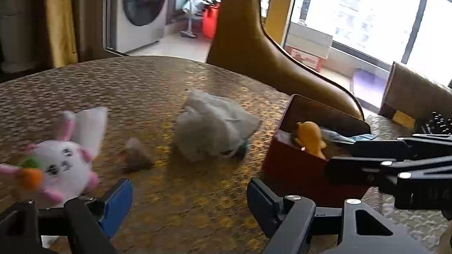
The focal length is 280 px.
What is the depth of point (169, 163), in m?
0.42
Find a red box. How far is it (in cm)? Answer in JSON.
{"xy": [289, 163], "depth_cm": 39.9}
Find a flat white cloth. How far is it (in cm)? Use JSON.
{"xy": [92, 129], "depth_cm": 43.4}
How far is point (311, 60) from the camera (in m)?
2.21
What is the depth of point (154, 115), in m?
0.52
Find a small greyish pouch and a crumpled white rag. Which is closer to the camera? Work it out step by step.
Small greyish pouch: at (134, 156), depth ≈ 39.3 cm
Crumpled white rag: at (211, 127), depth ≈ 43.5 cm
Depths: 39.3 < 43.5
Answer: small greyish pouch
